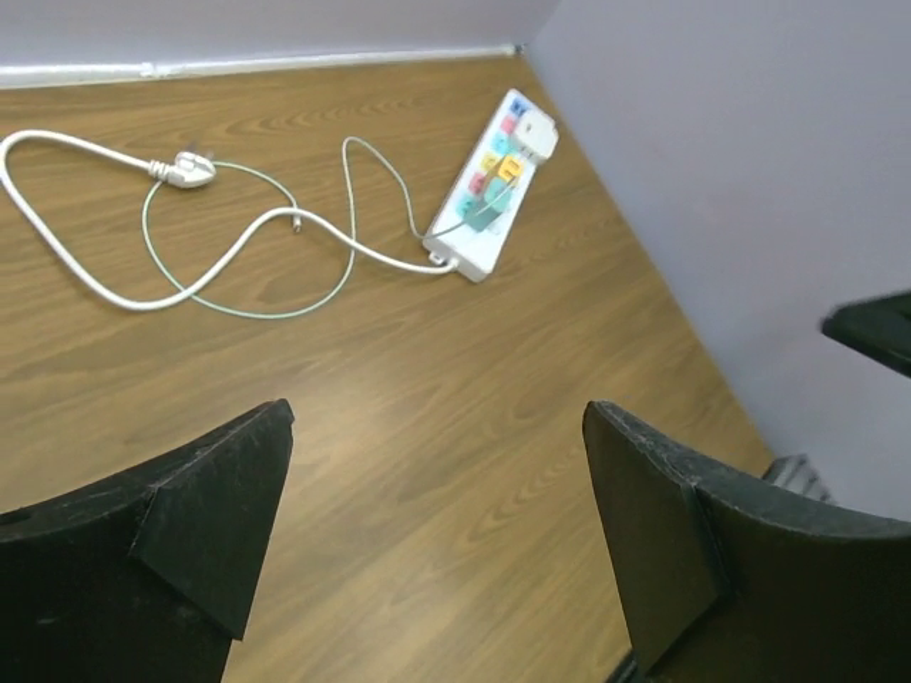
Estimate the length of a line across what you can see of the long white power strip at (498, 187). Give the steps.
Physical span ≈ 7.9 cm
Opposite edges: (463, 170), (521, 199)
Span in pixels = √((521 − 463)² + (199 − 170)²) = 65 px
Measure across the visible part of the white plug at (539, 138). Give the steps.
Physical span ≈ 5.4 cm
Opposite edges: (519, 122), (552, 148)
Span in pixels = √((552 − 519)² + (148 − 122)²) = 42 px
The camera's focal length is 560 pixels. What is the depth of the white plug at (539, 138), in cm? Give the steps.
Depth = focal length × physical span ÷ span in pixels = 560 × 5.4 ÷ 42 = 72.0 cm
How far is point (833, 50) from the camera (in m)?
0.603
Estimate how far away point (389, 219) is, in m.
0.592
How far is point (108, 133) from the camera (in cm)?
47.3
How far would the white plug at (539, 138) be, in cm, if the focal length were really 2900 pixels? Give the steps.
Depth = focal length × physical span ÷ span in pixels = 2900 × 5.4 ÷ 42 = 372.9 cm
